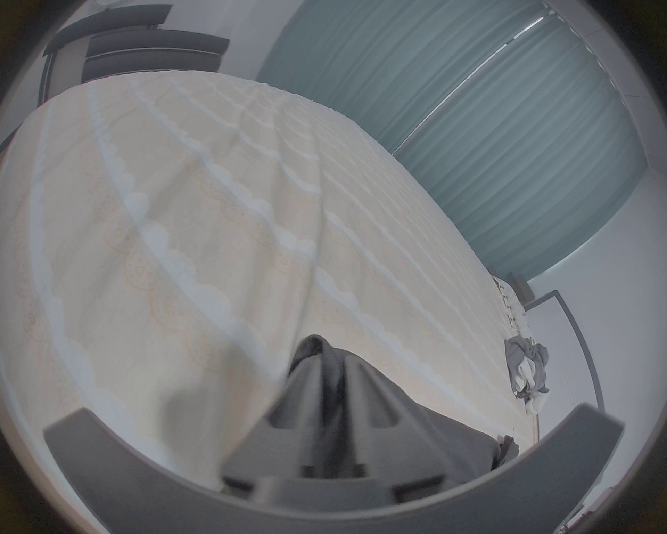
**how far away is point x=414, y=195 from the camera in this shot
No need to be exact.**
about 0.58m

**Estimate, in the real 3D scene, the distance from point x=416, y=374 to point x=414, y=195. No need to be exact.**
about 0.60m

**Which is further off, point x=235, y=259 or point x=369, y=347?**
point x=369, y=347

